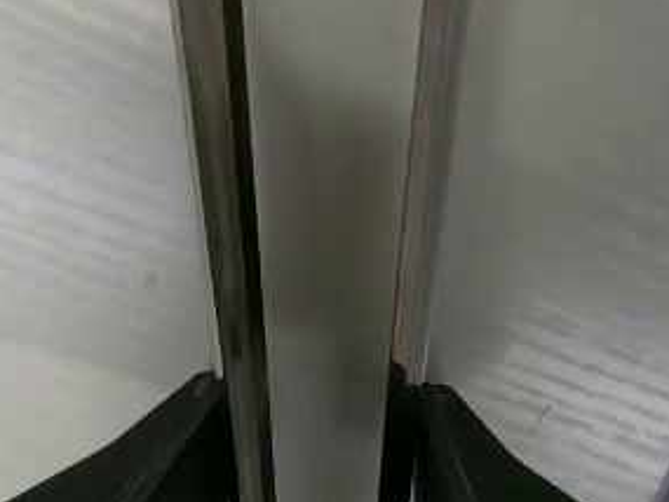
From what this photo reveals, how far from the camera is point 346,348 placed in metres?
0.145

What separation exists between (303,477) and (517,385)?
40 mm

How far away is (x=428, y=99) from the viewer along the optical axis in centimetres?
12.8

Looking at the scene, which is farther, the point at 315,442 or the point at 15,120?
the point at 315,442

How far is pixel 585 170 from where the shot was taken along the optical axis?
131 mm

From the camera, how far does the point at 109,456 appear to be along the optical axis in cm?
10.6

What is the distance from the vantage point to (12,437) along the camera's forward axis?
0.511ft

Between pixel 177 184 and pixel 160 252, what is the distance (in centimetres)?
1.1

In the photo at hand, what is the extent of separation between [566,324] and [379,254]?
3.2cm

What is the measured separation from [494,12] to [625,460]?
78 mm

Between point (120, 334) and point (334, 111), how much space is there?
50 millimetres

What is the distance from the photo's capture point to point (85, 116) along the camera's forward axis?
132 mm

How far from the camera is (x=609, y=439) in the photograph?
0.151 metres

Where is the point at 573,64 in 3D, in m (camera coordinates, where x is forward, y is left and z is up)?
(0.125, -0.032, 0.025)

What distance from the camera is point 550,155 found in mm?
131

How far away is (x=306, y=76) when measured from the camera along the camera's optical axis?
0.128 meters

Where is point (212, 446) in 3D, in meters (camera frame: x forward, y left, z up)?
(0.131, 0.017, -0.028)

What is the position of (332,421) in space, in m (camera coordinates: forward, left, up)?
(0.151, 0.000, -0.028)

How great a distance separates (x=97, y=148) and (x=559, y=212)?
67mm

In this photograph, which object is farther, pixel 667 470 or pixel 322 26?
pixel 667 470
